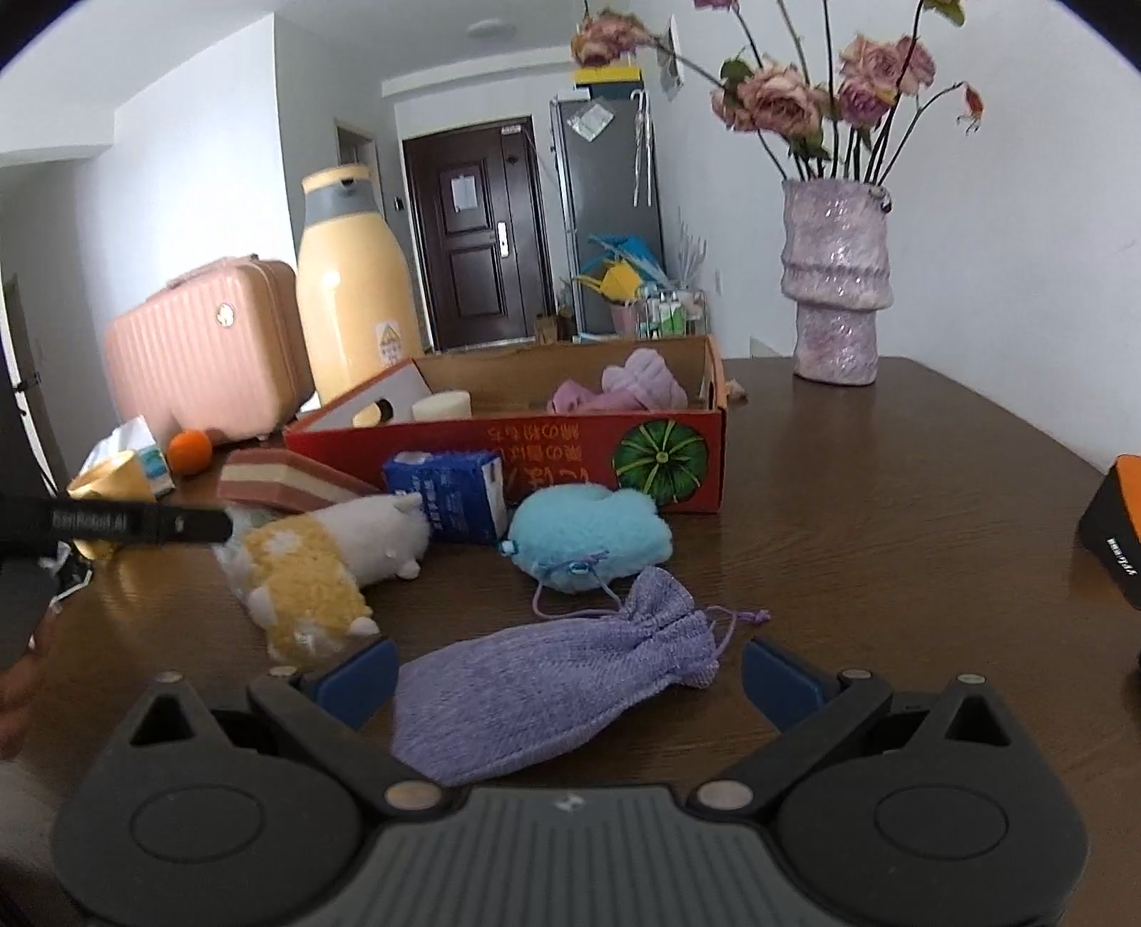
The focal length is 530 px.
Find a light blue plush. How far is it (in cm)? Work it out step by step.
Location: (588, 535)
Endpoints: (501, 551), (665, 522)
Apparent size = √((665 - 501)² + (551 - 522)²) = 167 px
Real size ≈ 9.0 cm
Distance = focal length · real size / apparent size = 530 · 9.0 / 167 = 28.6 cm
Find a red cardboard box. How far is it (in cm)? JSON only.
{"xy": [570, 447], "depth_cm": 32.7}
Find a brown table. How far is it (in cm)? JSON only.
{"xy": [891, 500], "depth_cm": 32.7}
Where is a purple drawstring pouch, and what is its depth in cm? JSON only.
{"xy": [549, 685], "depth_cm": 18.2}
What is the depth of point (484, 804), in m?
0.06
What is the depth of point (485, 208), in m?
4.16
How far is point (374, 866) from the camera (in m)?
0.04
